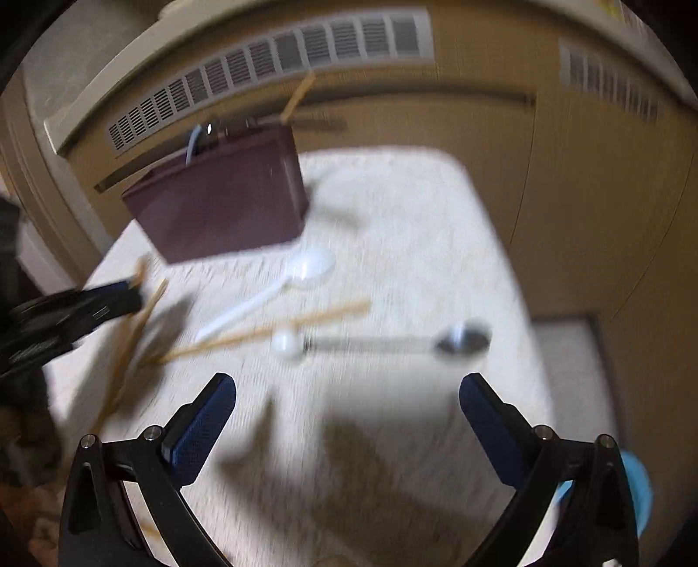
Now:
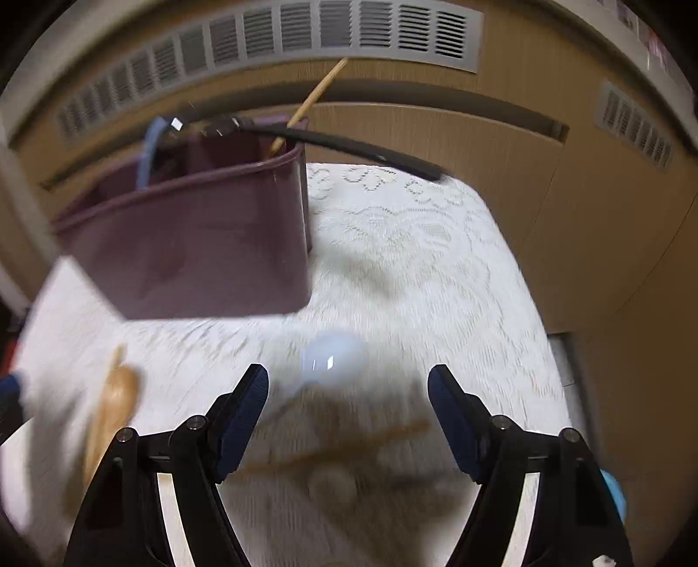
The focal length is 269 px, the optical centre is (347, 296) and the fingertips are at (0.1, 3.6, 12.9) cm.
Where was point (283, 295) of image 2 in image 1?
[281, 231]
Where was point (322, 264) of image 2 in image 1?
[313, 213]
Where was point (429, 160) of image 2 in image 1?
[411, 141]
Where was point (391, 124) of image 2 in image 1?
[374, 117]
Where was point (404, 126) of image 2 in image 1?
[385, 117]
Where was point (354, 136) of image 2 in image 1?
[347, 129]
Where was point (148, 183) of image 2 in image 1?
[188, 162]
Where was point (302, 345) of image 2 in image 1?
[287, 259]
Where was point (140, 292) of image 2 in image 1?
[182, 240]
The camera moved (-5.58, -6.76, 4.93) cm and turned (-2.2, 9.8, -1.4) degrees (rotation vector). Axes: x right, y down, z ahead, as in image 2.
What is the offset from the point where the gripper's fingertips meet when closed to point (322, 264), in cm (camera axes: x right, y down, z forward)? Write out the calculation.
Match in image 1: (313, 213)
Lens distortion: small
With the camera's turn undone = (313, 213) rotated by (2.2, -9.8, 1.4) degrees = (266, 197)
Shift in y = 197 - 264 = -67 px
Pixels from centre = 197 - 296 = -99 px
Depth = (focal length × move down - pixels from centre × move ahead) / shift = (269 × (-6.76) - (-99) × 4.93) / (-67) = (-1818.44 - (-488.07)) / (-67) = -1330.37 / (-67) = 19.9 cm
Right of the camera = (x - centre x) × depth / focal length = (322 - 347) × 19.9 / 269 = -1.8 cm
Down from the camera = (y - centre y) × depth / focal length = (264 - 296) × 19.9 / 269 = -2.4 cm
Offset = (right, down, depth) - fingertips = (-1.8, -2.4, 19.9) - (0.1, 3.6, 12.9) = (-1.9, -6.0, 7.0) cm
If I closed now, would that point be between the fingertips? no
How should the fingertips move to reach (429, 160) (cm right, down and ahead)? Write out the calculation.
Match in image 1: (411, 141)
Lens distortion: noticeable, but triangulation still works here
With the camera's turn undone = (411, 141) rotated by (2.2, -9.8, 1.4) degrees = (369, 132)
Shift in x = 369 - 429 = -60 px
Pixels from centre = 369 - 347 = 22 px
Depth = (focal length × move right - pixels from centre × move ahead) / shift = (269 × (-5.58) - 22 × 4.93) / (-60) = (-1501.02 - 108.46) / (-60) = -1609.48 / (-60) = 26.8 cm
Right of the camera ≈ 9.3 cm
Down from the camera ≈ -15.5 cm
Offset = (right, down, depth) - fingertips = (9.3, -15.5, 26.8) - (0.1, 3.6, 12.9) = (9.2, -19.1, 13.9) cm
If I closed now, would that point be between the fingertips? no
